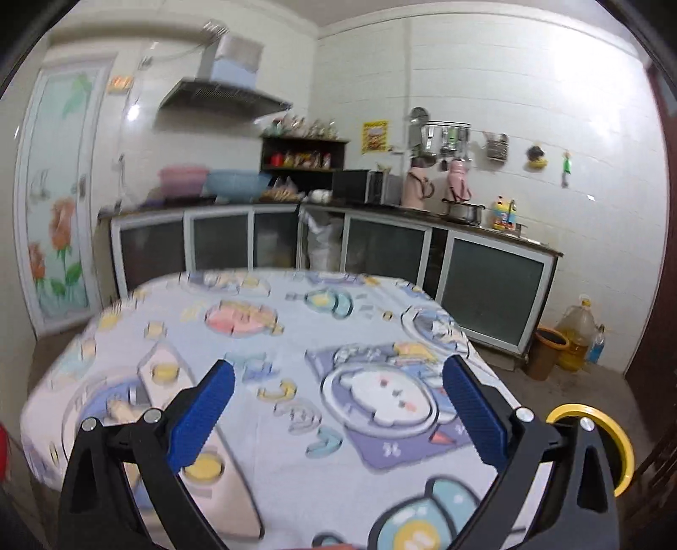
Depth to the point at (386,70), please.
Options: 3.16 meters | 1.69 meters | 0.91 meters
1.69 meters
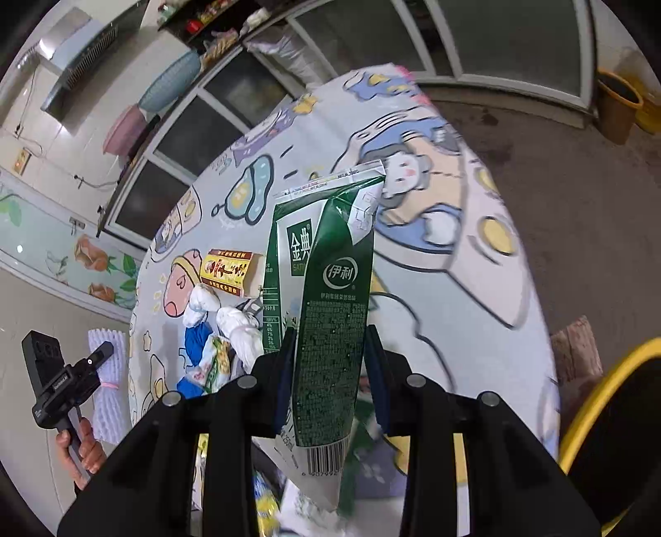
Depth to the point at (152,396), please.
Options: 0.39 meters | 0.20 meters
0.39 meters
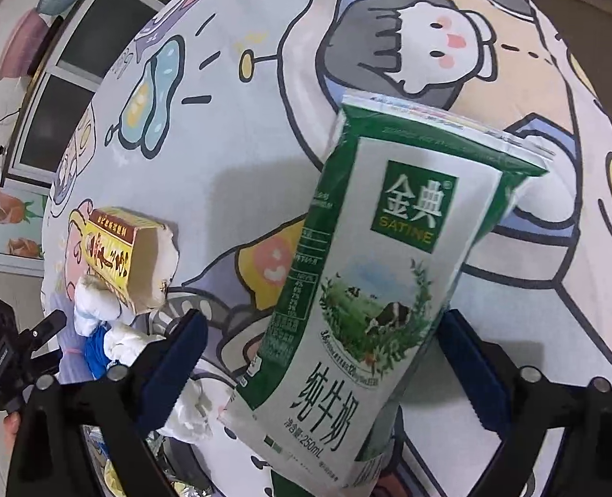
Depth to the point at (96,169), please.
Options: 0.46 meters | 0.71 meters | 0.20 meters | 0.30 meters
0.30 meters
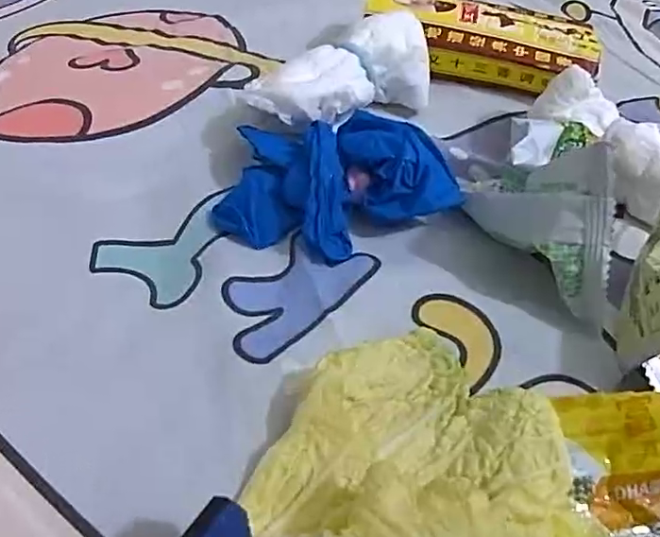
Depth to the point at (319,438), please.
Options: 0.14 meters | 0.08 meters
0.14 meters
